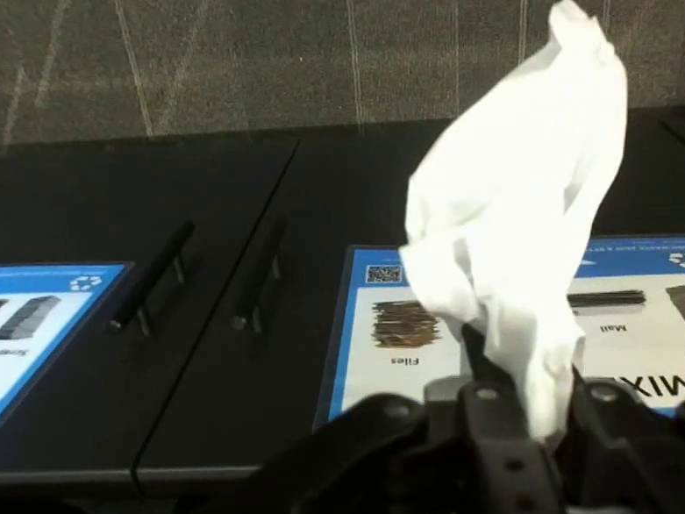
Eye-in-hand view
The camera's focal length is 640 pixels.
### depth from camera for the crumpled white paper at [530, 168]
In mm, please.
It's 137 millimeters away.

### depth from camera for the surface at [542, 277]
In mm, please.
It's 131 millimeters away.

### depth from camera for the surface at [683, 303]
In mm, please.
It's 416 millimeters away.

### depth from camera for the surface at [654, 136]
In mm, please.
It's 738 millimeters away.

